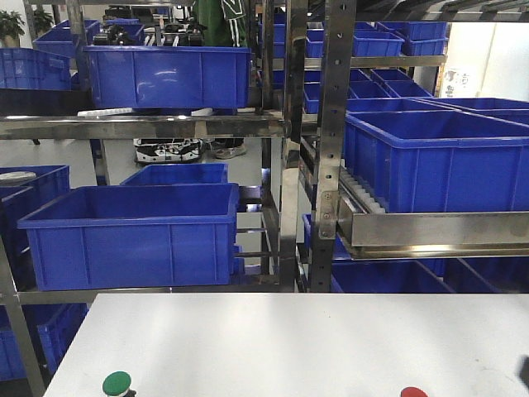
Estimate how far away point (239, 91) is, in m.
1.214
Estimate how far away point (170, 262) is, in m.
0.939
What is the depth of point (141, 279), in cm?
95.3
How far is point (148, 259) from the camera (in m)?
0.933
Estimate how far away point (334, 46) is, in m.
0.793
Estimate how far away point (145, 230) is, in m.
0.918
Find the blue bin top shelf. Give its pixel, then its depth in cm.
(121, 76), 118.7 cm
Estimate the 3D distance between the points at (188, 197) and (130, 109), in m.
0.305
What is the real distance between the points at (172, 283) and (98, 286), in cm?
17.4
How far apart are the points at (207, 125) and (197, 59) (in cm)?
44.3
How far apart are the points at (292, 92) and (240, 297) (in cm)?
42.8
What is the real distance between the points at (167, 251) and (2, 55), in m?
0.775
